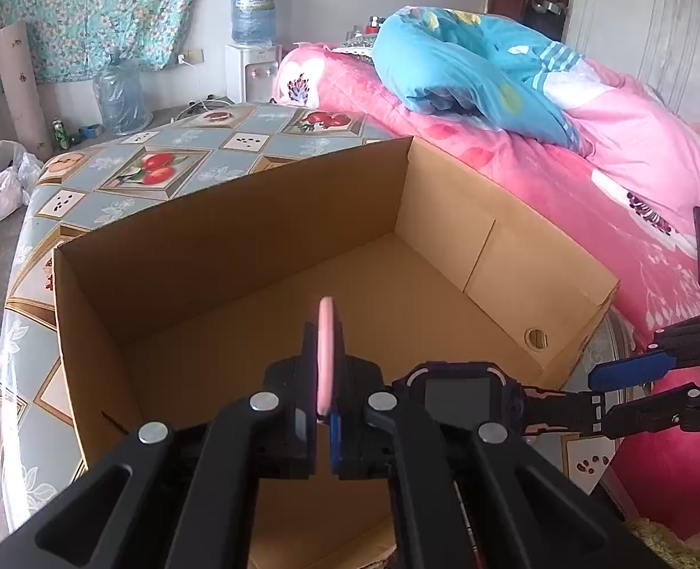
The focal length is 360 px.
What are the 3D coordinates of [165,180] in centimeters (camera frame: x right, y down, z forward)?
(-24.6, -13.4, 41.2)

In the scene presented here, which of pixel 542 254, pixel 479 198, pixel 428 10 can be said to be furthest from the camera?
pixel 428 10

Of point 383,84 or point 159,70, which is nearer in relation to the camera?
point 383,84

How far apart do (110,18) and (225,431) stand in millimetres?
2163

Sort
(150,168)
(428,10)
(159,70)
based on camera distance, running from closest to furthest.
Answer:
(150,168) < (428,10) < (159,70)

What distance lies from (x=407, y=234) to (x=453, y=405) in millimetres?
258

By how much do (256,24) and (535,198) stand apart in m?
1.84

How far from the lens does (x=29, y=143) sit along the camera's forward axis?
1.15 m

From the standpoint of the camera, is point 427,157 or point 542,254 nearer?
point 542,254

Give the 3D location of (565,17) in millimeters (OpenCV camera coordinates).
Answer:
(1771, -1997, 1783)

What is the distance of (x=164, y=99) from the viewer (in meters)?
1.69

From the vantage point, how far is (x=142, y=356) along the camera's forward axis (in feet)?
0.81

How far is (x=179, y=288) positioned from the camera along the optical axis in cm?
25.0

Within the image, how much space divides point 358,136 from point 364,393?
1.654 ft

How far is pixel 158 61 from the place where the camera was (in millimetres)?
1468

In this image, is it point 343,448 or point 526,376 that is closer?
point 343,448

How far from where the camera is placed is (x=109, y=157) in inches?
17.52

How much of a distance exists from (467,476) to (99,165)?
59.3 cm

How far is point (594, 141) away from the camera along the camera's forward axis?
52.4cm

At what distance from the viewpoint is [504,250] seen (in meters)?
0.27

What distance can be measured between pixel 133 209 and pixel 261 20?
1.75 meters

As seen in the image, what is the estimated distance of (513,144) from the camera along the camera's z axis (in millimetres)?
504

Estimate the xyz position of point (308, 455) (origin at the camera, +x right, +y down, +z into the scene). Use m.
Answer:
(-0.008, 0.037, 0.069)
